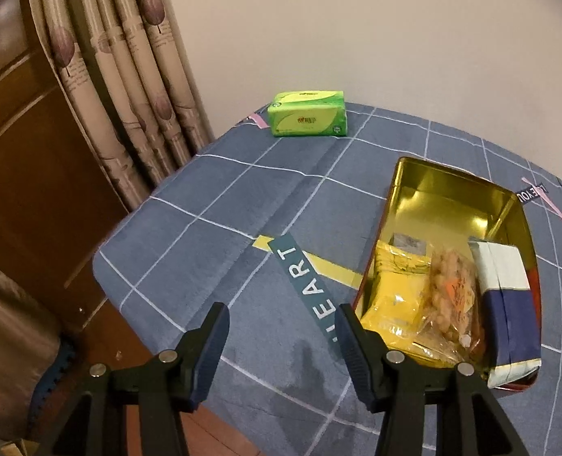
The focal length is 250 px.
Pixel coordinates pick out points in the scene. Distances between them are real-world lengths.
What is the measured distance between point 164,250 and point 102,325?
851mm

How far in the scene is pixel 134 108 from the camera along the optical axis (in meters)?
0.611

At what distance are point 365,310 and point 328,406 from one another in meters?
0.082

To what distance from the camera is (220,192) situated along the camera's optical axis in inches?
13.71

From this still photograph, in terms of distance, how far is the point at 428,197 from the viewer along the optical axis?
0.929ft

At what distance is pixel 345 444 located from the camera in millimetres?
129

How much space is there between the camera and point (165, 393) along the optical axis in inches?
2.13

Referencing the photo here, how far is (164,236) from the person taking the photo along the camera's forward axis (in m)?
0.305

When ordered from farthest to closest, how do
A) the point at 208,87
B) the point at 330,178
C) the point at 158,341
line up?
the point at 208,87
the point at 330,178
the point at 158,341

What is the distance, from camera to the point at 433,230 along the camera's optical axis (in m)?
0.249

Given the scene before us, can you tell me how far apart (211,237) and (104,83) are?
0.655 meters

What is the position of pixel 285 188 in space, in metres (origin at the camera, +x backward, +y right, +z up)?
(-0.329, 0.006, 0.052)

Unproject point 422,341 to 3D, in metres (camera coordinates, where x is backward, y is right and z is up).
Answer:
(-0.132, 0.093, -0.073)

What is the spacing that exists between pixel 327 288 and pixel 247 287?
77 millimetres

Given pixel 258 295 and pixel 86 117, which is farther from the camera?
pixel 86 117

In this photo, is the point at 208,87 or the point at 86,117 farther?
the point at 208,87

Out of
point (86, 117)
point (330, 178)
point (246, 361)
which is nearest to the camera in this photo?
point (246, 361)

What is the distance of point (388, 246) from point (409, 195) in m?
0.121

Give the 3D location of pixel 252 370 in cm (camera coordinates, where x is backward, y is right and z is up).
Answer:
(-18.2, -2.4, -11.7)

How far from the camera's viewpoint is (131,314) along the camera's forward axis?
0.231 meters

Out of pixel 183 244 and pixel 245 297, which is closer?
pixel 245 297

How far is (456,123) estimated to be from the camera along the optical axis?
0.402 meters

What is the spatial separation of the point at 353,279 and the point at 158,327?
20.1cm
